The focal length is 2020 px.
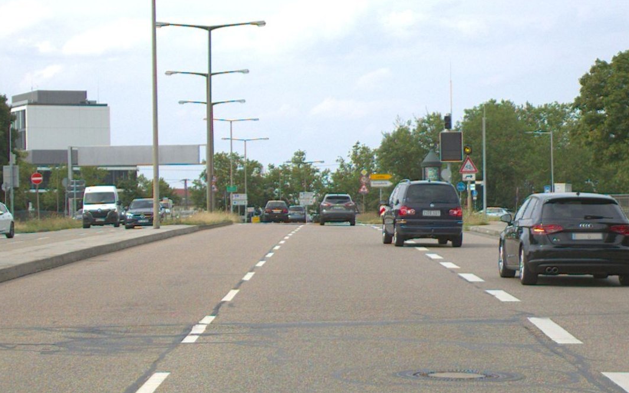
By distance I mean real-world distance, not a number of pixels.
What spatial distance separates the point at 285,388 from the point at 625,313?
873 centimetres

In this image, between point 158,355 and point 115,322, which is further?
point 115,322

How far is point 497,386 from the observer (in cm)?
1505

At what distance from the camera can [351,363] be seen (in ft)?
54.7

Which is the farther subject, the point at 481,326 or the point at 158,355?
the point at 481,326

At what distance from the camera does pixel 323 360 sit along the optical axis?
55.4 feet

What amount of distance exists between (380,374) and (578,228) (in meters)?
13.5

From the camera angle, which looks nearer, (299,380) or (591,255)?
(299,380)

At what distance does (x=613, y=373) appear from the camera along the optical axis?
1601cm

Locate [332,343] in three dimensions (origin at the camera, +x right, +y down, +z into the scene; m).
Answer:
(0.16, 1.35, 18.69)

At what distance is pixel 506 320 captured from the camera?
21531 mm

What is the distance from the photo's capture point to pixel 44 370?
15923 mm

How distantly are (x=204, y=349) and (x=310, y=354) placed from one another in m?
1.07

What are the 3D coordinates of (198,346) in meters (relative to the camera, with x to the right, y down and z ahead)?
(-1.03, 1.34, 18.08)

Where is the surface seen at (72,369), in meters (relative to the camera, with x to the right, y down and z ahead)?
(-1.92, 1.36, 16.04)

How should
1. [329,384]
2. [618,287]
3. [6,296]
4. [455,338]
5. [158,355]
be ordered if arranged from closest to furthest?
[329,384] → [158,355] → [455,338] → [6,296] → [618,287]

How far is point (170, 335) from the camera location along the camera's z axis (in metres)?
19.4

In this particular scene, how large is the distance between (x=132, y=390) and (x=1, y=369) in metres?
1.82

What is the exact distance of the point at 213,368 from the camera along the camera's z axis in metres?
16.1

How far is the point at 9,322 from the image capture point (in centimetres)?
2075

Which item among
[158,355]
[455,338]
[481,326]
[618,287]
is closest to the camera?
[158,355]

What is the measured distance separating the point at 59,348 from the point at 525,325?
553cm

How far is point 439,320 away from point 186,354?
4.82m
